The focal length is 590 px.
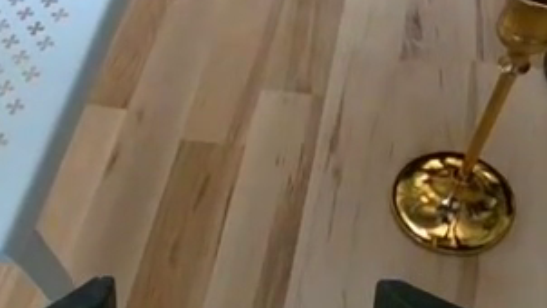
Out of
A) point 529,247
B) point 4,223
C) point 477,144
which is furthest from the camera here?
point 529,247

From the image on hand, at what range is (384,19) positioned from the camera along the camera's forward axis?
445mm

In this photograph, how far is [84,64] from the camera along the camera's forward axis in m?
0.222

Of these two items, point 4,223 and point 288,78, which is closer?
point 4,223

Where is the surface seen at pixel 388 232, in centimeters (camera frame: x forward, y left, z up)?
(34.7, -6.5, -4.6)

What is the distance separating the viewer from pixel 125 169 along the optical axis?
0.377 m

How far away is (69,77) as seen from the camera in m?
0.216

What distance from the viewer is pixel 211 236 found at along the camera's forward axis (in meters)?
0.348

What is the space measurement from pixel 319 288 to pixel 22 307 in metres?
0.173

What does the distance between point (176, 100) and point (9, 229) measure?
23.7 centimetres

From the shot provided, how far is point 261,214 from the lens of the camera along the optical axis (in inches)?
14.01

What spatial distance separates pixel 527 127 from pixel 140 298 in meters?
0.258

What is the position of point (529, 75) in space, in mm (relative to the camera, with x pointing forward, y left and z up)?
(411, -163, 49)

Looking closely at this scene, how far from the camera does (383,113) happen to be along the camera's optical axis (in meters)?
0.397

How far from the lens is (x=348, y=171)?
0.372m

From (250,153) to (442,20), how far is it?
0.172 metres

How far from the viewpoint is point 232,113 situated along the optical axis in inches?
15.80

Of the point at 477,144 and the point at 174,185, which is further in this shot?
the point at 174,185

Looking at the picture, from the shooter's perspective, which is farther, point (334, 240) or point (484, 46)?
point (484, 46)

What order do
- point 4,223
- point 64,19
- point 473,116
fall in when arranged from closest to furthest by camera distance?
point 4,223 < point 64,19 < point 473,116

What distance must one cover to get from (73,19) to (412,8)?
0.935 feet

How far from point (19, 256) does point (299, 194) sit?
20.4cm

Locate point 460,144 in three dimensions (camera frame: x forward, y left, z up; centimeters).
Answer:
(38.1, -11.3, 0.5)
